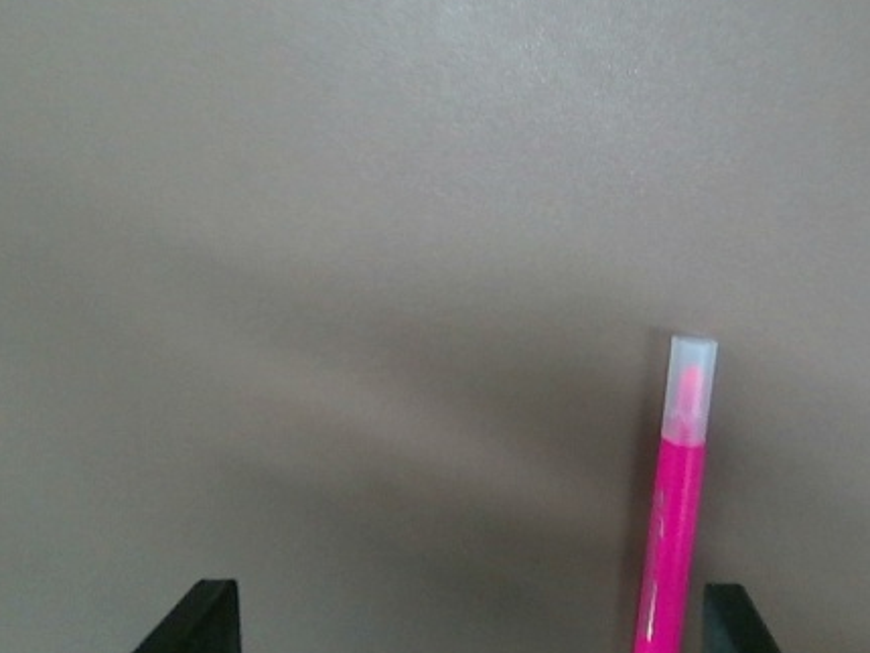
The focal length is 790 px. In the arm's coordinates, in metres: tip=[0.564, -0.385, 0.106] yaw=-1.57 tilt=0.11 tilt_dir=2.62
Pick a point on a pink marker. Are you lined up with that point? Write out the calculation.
Pink marker: pixel (676, 491)
Where the gripper would land: (511, 422)
Offset right in the image ~ 0.056 m
Offset up in the image ~ -0.022 m
Image right, in the arm's axes = (cos(yaw), sin(yaw)) = (cos(-1.57), sin(-1.57)) = (0.001, -1.000)
Image up, in the arm's axes = (-sin(yaw), cos(yaw)) = (1.000, 0.001)
Move = offset right * image right + offset up * image up = 0.056 * (0.001, -1.000) + (-0.022) * (1.000, 0.001) = (-0.022, -0.056) m
Goal = tip + move = (0.564, -0.385) + (-0.022, -0.056) = (0.542, -0.441) m
Length of the move = sqrt((-0.022)**2 + (-0.056)**2) = 0.060 m
Lined up (within 0.02 m)? 0.060 >= 0.02, so no
